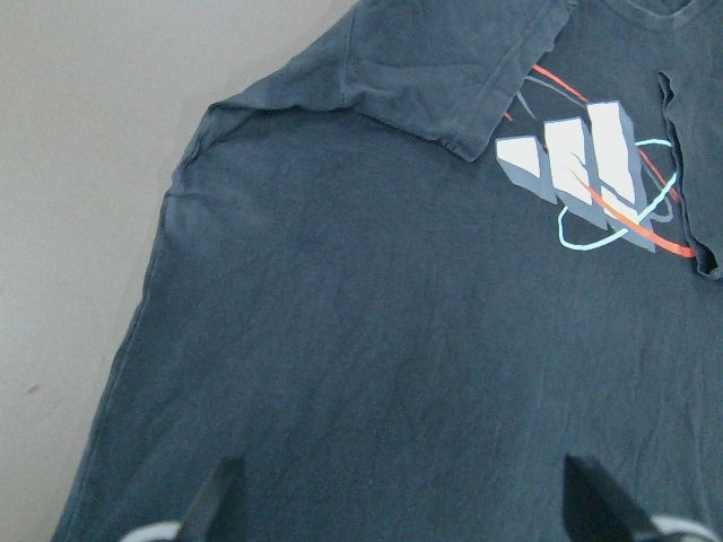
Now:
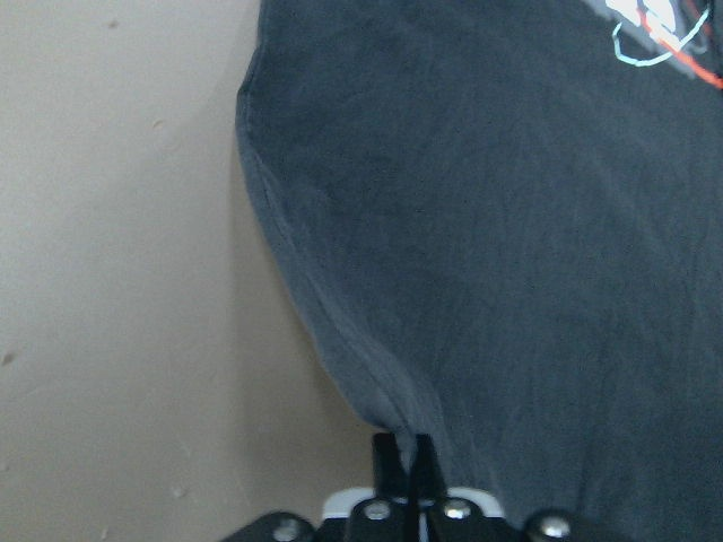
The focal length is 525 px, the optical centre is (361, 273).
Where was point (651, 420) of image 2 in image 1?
out of view
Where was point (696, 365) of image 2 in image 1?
out of view
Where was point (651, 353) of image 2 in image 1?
out of view
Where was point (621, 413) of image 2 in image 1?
out of view
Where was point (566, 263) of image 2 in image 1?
out of view
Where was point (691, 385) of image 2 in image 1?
out of view
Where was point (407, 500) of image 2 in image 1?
on the gripper
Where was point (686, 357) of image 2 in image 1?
out of view
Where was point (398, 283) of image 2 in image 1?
out of view
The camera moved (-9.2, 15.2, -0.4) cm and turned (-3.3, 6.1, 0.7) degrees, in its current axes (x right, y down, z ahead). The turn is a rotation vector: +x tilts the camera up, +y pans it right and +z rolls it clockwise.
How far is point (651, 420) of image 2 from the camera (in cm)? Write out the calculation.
In image 1: out of view, so can't triangulate
Depth ≈ 32.6 cm
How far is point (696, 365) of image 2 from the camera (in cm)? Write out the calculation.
In image 1: out of view, so can't triangulate
Depth ≈ 35.1 cm
